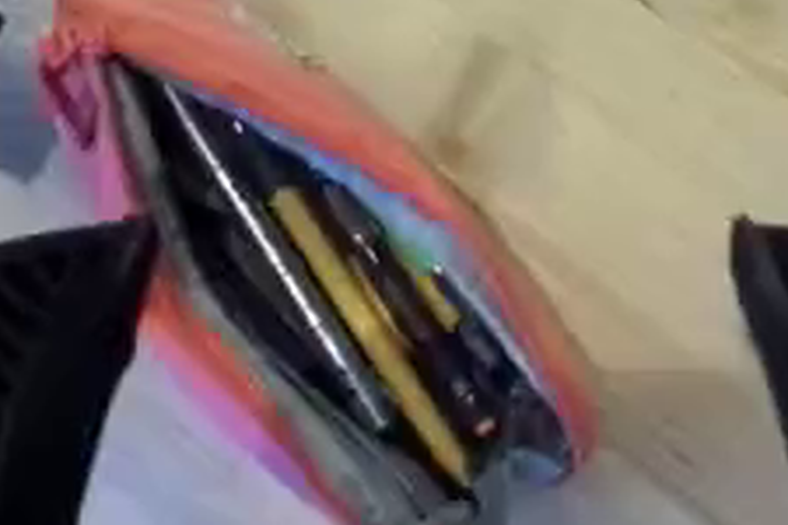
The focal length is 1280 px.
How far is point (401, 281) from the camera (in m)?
0.411
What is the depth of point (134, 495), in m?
0.445
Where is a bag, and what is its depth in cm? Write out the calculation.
Pixel: (351, 320)
Endpoints: (177, 370), (405, 142)
Apparent size = √((405 - 177)² + (370 - 142)²) = 322 px
Actual size ≈ 9.5 cm
Distance = focal length × actual size / apparent size = 1280 × 9.5 / 322 = 37.8 cm
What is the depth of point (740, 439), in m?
0.430
